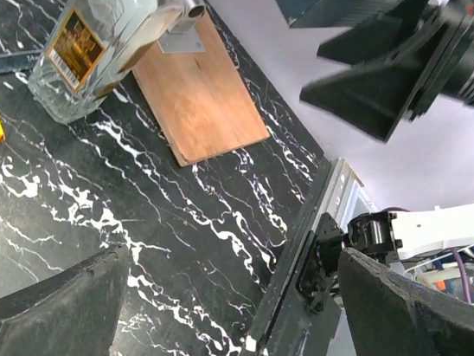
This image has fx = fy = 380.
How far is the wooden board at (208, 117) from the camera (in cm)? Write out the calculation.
True size: about 17.0 cm
Endpoints: (176, 54), (226, 152)
Apparent size = sqrt((226 - 176)^2 + (152 - 54)^2) = 110 px
Depth = focal length * true size / apparent size = 380 * 17.0 / 110 = 58.7 cm
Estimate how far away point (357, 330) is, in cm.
12.4
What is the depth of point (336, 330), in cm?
64.0
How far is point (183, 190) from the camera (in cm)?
51.2
